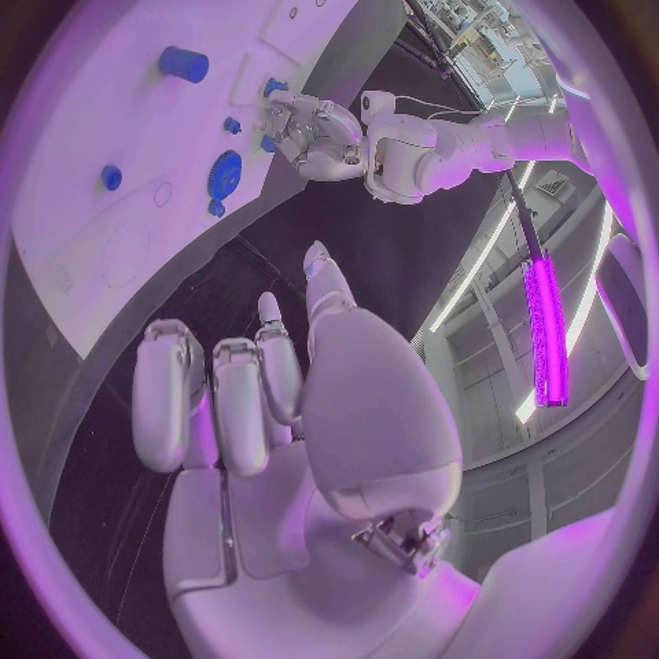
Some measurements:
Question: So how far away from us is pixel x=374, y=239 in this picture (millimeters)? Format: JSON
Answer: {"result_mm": 1027}

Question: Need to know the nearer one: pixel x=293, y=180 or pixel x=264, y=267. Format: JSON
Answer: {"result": "pixel x=293, y=180"}

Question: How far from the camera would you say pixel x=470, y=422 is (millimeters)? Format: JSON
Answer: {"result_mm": 2060}

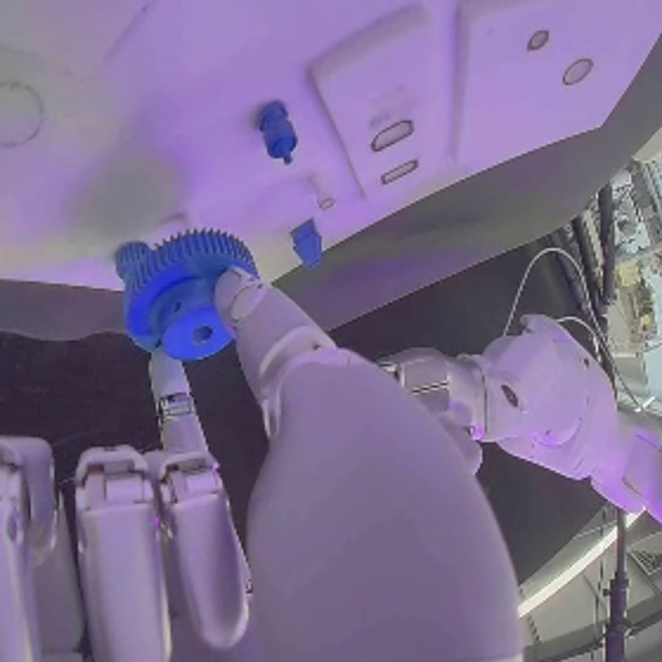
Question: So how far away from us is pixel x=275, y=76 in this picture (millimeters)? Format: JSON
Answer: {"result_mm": 118}

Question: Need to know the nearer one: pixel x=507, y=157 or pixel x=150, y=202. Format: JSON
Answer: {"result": "pixel x=150, y=202"}

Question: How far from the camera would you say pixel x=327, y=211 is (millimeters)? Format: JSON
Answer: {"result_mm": 241}

